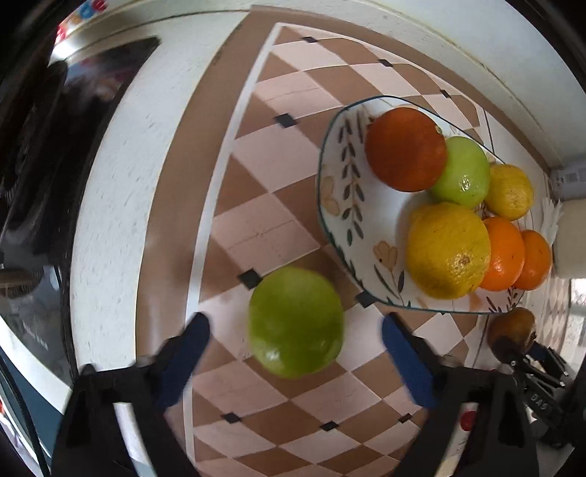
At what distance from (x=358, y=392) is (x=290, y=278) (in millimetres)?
126

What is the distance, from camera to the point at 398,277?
0.475 ft

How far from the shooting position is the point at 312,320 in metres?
0.11

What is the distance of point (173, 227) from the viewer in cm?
14.6

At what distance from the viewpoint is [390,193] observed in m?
0.16

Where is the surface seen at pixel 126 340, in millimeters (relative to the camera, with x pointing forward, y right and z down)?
(135, -136, 81)

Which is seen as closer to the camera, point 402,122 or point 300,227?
point 402,122

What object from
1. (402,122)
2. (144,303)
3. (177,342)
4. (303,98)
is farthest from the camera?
(303,98)

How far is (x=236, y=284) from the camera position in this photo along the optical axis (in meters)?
0.15

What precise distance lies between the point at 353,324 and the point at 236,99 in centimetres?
19.9

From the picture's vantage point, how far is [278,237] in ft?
0.50

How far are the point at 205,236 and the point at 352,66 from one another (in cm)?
20.7

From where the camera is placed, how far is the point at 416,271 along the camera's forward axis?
0.12 m

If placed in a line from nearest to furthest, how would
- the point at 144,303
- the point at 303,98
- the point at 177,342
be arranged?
1. the point at 177,342
2. the point at 144,303
3. the point at 303,98

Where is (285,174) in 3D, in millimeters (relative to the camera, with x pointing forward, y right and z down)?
(157, -5, -45)

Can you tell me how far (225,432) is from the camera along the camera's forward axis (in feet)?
0.45

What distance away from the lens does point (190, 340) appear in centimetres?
8.1

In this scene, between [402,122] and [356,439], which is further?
[356,439]

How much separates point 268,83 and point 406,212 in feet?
0.51

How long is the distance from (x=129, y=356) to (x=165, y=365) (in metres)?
0.13

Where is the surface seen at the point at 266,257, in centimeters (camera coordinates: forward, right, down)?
(15.2, -1.8, 1.3)

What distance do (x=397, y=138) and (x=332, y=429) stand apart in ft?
0.75
